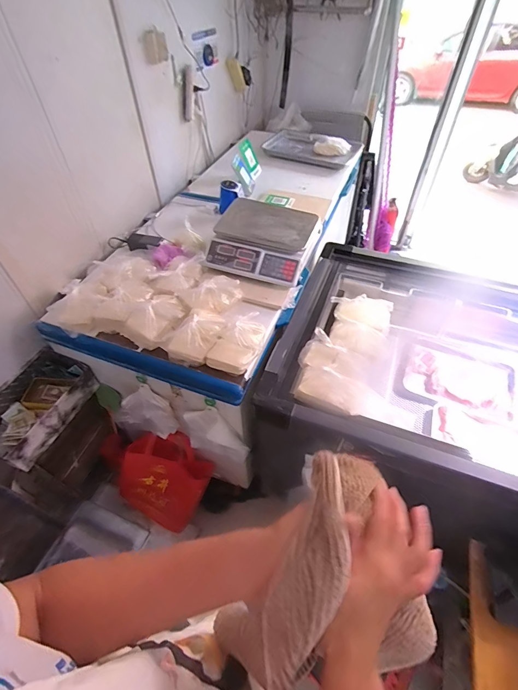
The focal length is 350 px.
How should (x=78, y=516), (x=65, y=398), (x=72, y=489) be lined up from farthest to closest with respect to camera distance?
(x=72, y=489), (x=78, y=516), (x=65, y=398)

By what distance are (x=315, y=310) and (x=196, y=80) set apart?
4.191 ft

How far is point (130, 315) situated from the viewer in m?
1.050

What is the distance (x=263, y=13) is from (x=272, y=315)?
205.9cm

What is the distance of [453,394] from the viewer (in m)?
1.327

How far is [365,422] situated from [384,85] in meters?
2.310

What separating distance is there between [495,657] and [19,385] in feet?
5.173

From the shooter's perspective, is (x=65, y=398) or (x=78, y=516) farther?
(x=78, y=516)

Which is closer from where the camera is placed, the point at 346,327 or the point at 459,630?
the point at 346,327

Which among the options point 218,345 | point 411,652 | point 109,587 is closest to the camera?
point 109,587

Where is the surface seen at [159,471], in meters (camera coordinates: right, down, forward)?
(-0.400, 0.508, 1.388)

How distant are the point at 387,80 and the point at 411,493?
2.440 m

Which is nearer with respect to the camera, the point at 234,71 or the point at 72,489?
the point at 72,489

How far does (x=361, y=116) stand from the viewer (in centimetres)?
232.7

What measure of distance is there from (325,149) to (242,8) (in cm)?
84.3

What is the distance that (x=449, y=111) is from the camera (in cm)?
221.9

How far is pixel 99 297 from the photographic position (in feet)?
3.509

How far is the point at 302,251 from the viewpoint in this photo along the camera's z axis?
1154 millimetres

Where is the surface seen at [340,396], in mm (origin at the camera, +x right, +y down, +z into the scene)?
(215, 136, 912)

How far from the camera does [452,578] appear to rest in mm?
1048

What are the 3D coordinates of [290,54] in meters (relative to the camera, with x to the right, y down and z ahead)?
(0.198, -1.800, 2.140)

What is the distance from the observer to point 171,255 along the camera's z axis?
1279mm

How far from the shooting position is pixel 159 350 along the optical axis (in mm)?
1042
